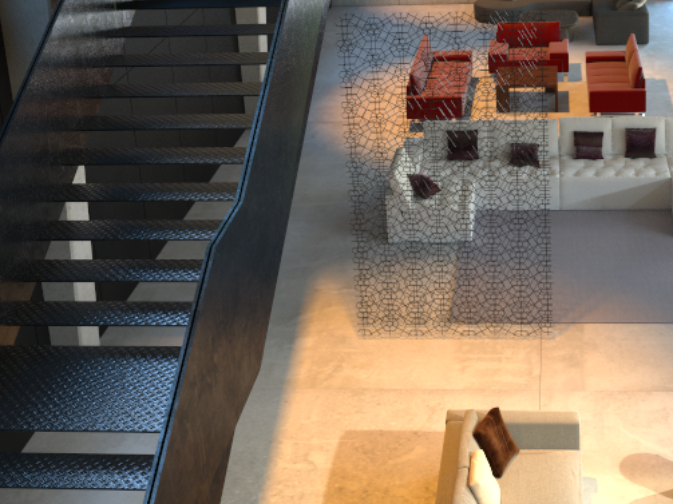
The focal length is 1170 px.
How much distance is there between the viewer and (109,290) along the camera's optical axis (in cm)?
1245

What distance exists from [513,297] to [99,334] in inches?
162

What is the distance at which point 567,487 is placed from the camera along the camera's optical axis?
894 centimetres

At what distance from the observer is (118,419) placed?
7489mm

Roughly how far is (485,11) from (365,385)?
1206 centimetres

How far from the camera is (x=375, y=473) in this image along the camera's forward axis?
9.95 meters

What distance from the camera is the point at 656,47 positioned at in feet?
63.9

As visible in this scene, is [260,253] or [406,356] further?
[406,356]

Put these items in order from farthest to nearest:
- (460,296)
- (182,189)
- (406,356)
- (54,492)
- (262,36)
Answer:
1. (262,36)
2. (460,296)
3. (406,356)
4. (54,492)
5. (182,189)

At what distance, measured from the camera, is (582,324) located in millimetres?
11684

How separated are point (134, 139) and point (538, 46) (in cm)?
811

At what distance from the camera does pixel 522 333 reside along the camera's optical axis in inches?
458

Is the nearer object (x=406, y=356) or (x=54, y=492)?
(x=54, y=492)

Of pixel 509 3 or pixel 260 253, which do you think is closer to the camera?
pixel 260 253

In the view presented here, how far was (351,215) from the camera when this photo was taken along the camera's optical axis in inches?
567

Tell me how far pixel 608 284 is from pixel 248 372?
226 inches

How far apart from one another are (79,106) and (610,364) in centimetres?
530

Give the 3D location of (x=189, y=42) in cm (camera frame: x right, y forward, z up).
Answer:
(-184, 1466, 261)

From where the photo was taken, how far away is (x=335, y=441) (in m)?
10.4

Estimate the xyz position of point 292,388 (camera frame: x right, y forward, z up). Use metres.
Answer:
(-0.38, 11.17, -1.21)

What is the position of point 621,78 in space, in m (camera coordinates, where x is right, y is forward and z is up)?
(4.19, 16.92, 2.51)

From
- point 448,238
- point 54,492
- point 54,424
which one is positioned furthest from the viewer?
point 448,238

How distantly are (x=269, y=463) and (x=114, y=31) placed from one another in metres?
3.80
